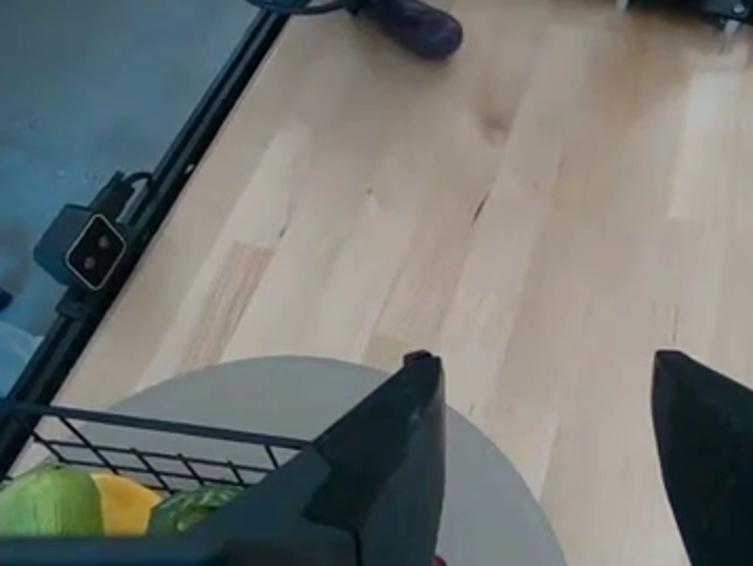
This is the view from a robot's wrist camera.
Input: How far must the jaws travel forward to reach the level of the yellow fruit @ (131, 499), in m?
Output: approx. 0.196 m
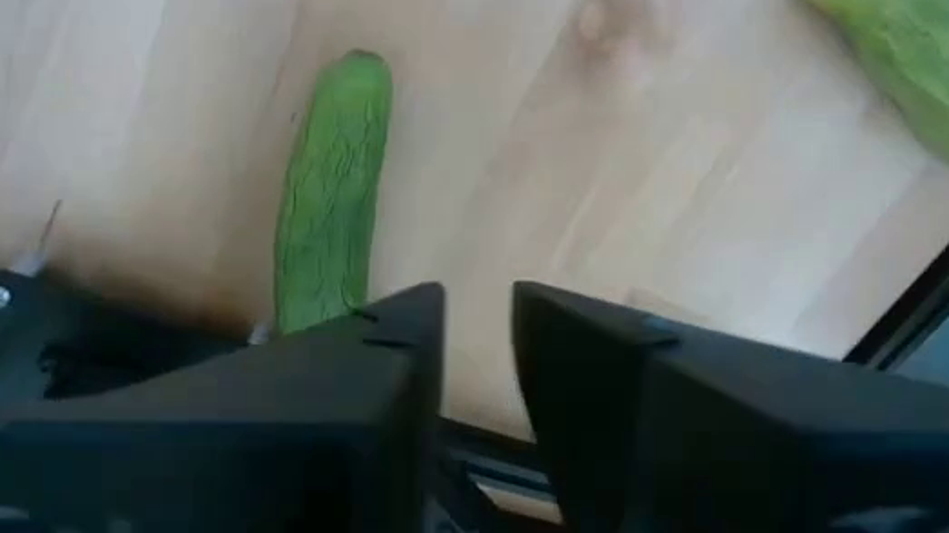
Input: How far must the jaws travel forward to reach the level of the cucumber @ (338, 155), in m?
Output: approx. 0.111 m
